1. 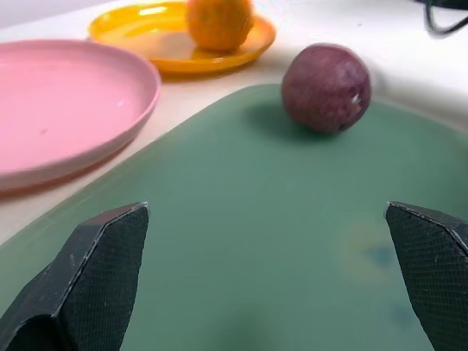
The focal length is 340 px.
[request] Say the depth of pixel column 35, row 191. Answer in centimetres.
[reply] 19.8
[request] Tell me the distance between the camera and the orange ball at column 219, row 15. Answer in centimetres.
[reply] 34.0
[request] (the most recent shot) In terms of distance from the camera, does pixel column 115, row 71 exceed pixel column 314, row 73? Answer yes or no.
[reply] yes
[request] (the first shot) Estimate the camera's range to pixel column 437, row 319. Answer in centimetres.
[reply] 7.5
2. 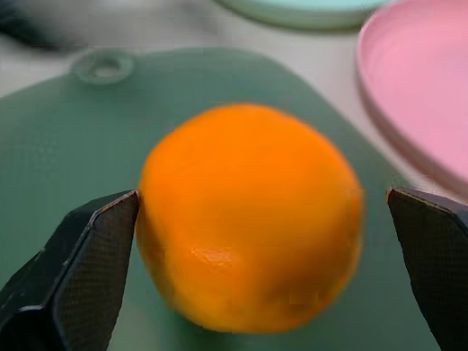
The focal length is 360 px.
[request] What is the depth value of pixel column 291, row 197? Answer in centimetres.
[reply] 8.8
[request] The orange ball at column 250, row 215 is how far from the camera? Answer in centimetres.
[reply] 8.6
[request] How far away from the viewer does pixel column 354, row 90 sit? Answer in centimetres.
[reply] 21.5
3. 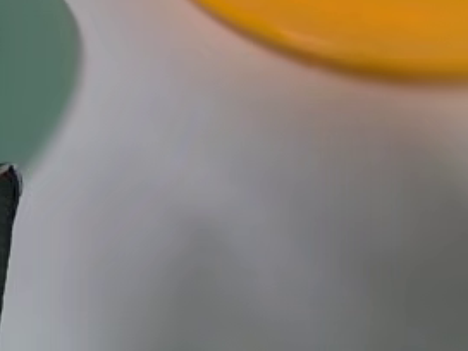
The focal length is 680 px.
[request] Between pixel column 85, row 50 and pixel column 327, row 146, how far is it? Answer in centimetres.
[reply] 8.1
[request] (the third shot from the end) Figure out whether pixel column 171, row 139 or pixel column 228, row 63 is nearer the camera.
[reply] pixel column 171, row 139
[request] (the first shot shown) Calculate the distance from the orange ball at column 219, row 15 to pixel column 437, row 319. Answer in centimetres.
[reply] 33.3
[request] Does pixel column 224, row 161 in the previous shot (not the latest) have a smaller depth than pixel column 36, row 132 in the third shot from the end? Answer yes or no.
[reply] yes
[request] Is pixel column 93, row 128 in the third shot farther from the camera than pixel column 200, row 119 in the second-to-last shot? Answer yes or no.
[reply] yes
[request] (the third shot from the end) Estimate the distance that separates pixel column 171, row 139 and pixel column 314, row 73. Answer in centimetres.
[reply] 10.6
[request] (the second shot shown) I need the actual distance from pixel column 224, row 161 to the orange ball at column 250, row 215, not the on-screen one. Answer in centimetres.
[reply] 1.7
